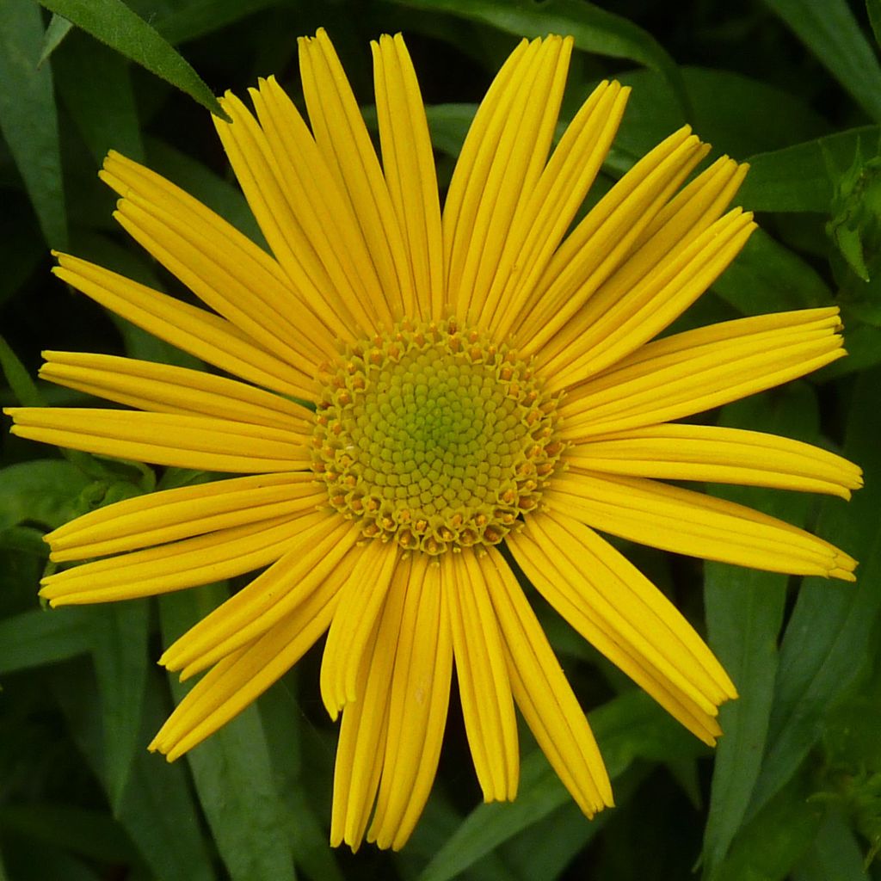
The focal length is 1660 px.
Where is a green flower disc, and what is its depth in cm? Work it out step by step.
Pixel: (434, 437)
Opposite edges: (317, 412), (557, 464)
Size in pixels = √((557 - 317)² + (464 - 412)²) = 246 px
Real size ≈ 1.7 cm
Distance from the camera = focal length × real size / size in pixels = 1660 × 1.7 / 246 = 11.5 cm
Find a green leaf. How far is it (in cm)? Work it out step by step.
Pixel: (120, 685)
Opposite edges: (116, 810), (121, 603)
Size in pixels = √((121 - 116)² + (810 - 603)²) = 207 px
Real size ≈ 1.4 cm
Distance from the camera = focal length × real size / size in pixels = 1660 × 1.4 / 207 = 11.2 cm
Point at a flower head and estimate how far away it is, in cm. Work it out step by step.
Pixel: (435, 420)
Opposite edges: (151, 747), (743, 168)
Size in pixels = √((743 - 151)² + (747 - 168)²) = 828 px
Real size ≈ 5.4 cm
Distance from the camera = focal length × real size / size in pixels = 1660 × 5.4 / 828 = 10.8 cm
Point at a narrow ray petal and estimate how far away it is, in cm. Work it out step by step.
Pixel: (694, 524)
Opposite edges: (546, 492), (855, 563)
Size in pixels = √((855 - 546)² + (563 - 492)²) = 317 px
Real size ≈ 2.0 cm
Distance from the camera = focal length × real size / size in pixels = 1660 × 2.0 / 317 = 10.5 cm
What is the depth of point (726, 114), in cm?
12.5
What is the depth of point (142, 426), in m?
0.10
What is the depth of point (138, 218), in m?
0.10
